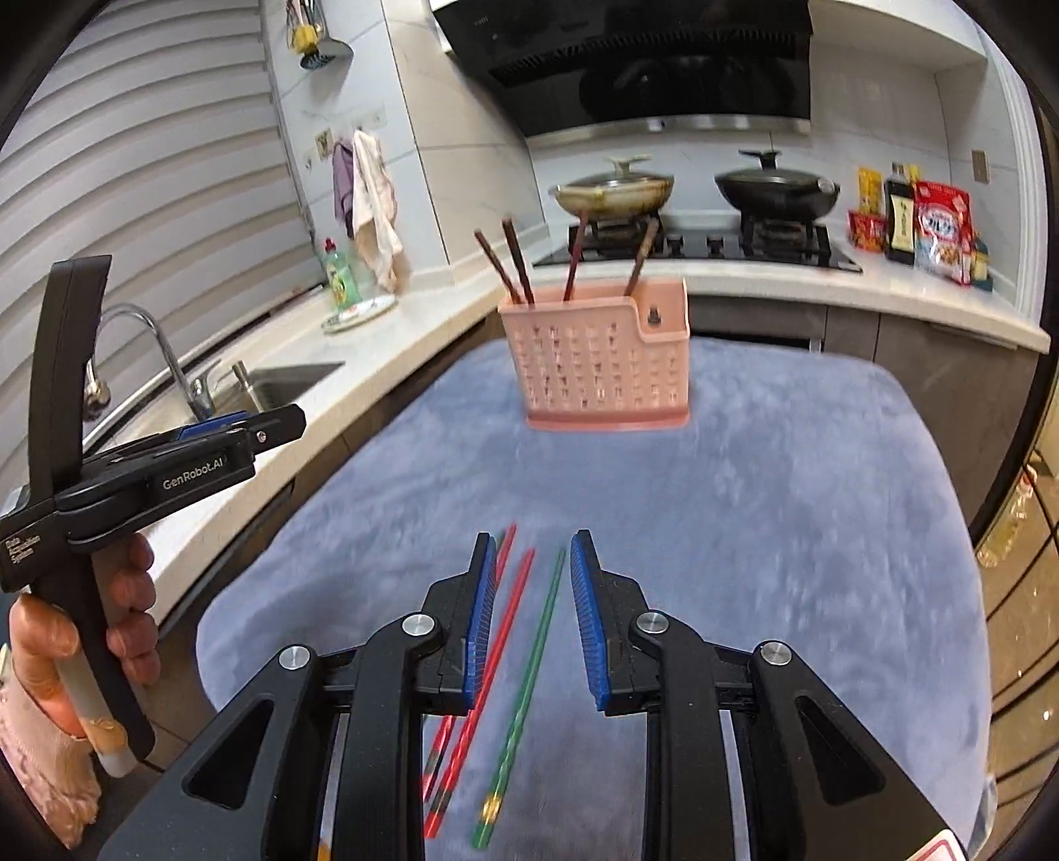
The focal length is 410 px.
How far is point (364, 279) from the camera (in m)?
1.021
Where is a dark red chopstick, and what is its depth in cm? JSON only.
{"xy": [450, 775], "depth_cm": 18.9}
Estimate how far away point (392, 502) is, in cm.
41.3
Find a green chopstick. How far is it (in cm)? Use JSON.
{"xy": [498, 787], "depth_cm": 17.8}
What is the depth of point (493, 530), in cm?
35.8
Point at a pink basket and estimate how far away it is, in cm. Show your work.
Pixel: (601, 359)
Opposite edges: (514, 360), (688, 351)
Size in the image = sqrt((688 - 514)^2 + (360 - 351)^2) = 174 px
Actual size ≈ 17.8 cm
Depth = focal length * actual size / size in the image = 410 * 17.8 / 174 = 41.9 cm
